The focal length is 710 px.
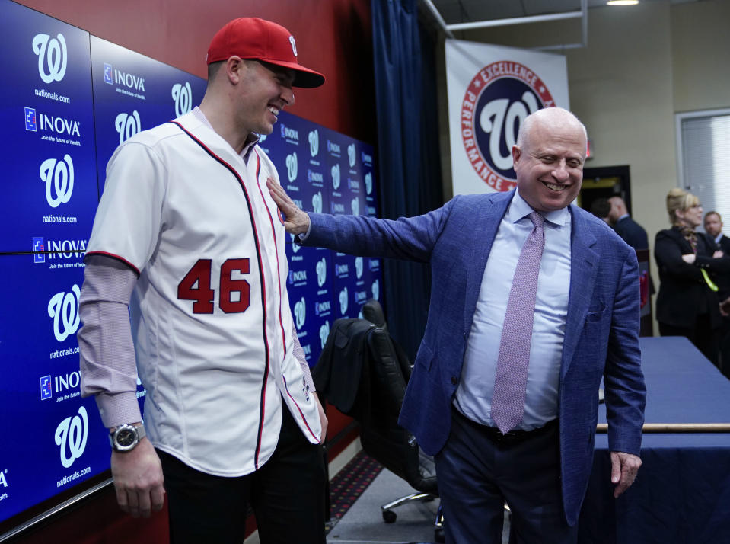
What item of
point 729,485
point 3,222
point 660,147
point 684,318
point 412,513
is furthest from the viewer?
point 660,147

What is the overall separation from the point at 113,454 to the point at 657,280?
23.7ft

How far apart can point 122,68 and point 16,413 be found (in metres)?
1.08

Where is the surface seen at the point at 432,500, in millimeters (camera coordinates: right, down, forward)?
(336, 1130, 3541)

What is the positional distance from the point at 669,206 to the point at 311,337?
2.79 metres

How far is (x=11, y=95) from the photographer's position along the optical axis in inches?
68.2

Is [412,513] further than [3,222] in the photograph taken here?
Yes

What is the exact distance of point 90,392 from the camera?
3.73 feet

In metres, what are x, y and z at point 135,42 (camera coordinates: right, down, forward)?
(-0.76, -0.76, 2.37)

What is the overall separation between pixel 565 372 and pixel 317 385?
61.4 inches

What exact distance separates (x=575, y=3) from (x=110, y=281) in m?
6.93

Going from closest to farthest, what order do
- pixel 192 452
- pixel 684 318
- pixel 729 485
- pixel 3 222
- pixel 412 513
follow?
1. pixel 192 452
2. pixel 3 222
3. pixel 729 485
4. pixel 412 513
5. pixel 684 318

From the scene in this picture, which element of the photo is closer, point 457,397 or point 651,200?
point 457,397

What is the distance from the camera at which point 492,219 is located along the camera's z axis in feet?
5.91

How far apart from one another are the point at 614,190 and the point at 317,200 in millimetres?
4538

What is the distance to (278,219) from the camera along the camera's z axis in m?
1.50

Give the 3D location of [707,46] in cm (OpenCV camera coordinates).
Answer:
(352, -231, 734)

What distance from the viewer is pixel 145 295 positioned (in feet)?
4.20

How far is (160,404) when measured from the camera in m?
1.28

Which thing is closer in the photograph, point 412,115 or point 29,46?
point 29,46

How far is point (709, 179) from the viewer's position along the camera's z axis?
7531 millimetres

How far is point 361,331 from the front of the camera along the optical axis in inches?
115

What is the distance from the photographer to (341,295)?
4.26m
